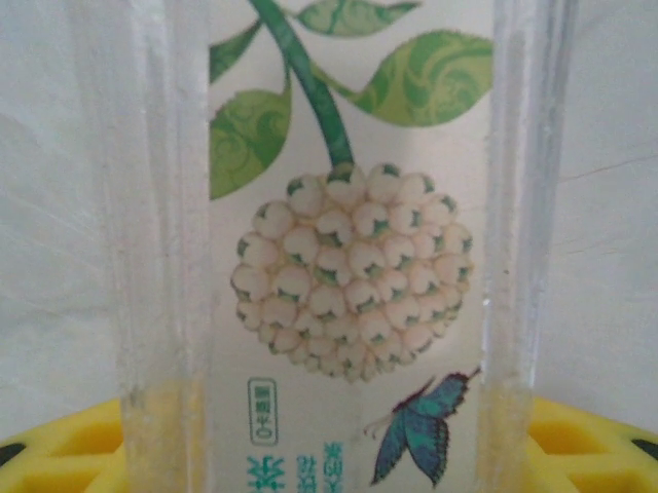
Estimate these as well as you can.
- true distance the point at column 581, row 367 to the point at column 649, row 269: 54 millimeters.
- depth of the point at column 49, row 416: 142 millimeters.
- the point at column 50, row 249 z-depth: 139 millimeters.
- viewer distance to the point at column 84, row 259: 141 millimeters.
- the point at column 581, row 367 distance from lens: 177 millimeters.
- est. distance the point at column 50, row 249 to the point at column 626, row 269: 234 millimeters.
